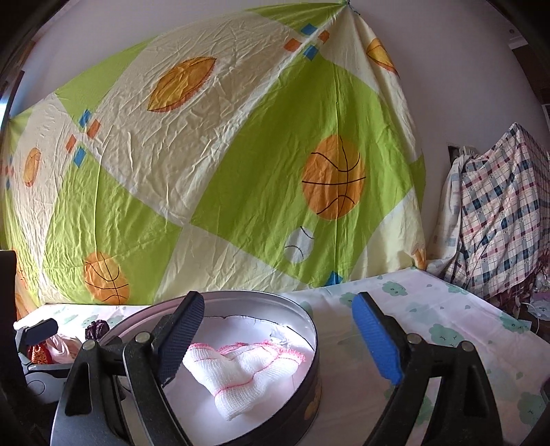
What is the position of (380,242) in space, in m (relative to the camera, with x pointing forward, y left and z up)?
(0.420, -0.224, -0.014)

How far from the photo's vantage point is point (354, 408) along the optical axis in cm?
14.2

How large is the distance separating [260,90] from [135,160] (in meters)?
0.28

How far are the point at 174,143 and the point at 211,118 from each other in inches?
3.35

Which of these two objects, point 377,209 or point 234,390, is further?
point 377,209

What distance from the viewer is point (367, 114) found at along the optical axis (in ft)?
1.18

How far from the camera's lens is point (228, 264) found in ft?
1.37

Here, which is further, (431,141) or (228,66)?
(431,141)

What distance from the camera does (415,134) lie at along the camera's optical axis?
1.168 feet

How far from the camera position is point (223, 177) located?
364 millimetres

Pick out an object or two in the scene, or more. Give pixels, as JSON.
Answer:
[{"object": "plaid cloth", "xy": [498, 213]}]

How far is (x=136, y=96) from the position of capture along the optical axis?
0.30m

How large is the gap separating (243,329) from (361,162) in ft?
1.23

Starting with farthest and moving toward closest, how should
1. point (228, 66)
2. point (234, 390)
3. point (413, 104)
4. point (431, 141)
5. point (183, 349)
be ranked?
point (431, 141) → point (413, 104) → point (228, 66) → point (234, 390) → point (183, 349)

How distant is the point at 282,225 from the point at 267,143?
0.16 metres

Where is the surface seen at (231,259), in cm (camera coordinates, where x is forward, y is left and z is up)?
(41.5, 9.1, -4.7)

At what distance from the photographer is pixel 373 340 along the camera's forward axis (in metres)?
0.08

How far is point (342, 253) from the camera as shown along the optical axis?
1.382ft
